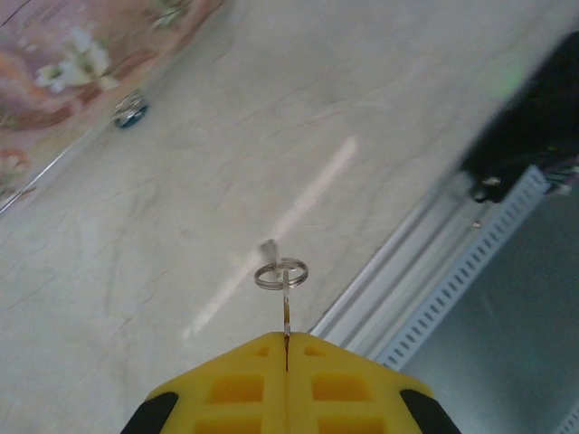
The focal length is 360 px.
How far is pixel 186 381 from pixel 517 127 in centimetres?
43.3

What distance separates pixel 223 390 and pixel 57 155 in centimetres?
17.3

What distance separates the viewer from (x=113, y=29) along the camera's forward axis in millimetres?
184

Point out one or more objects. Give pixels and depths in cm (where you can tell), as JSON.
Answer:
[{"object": "pink flowered tin", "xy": [54, 81], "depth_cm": 18.1}, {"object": "key", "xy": [287, 310]}, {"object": "padlock", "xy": [131, 112]}]

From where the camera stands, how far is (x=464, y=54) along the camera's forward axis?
0.353m

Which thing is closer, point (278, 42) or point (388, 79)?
point (278, 42)

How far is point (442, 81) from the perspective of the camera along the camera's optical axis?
1.153ft

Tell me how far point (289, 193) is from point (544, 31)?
33.0 cm

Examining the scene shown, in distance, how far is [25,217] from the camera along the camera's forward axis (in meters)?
0.263

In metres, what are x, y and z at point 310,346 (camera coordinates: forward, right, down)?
(0.081, 0.006, 0.029)

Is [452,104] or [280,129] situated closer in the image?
[280,129]

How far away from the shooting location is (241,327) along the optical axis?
1.112 feet

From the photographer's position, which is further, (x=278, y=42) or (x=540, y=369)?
(x=540, y=369)

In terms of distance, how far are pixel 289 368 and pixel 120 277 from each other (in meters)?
0.263

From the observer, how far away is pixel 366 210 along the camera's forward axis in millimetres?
355

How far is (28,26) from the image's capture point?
0.568 ft

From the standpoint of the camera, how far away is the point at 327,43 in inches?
12.10

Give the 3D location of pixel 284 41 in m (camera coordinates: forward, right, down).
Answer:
(0.295, 0.000, -0.148)
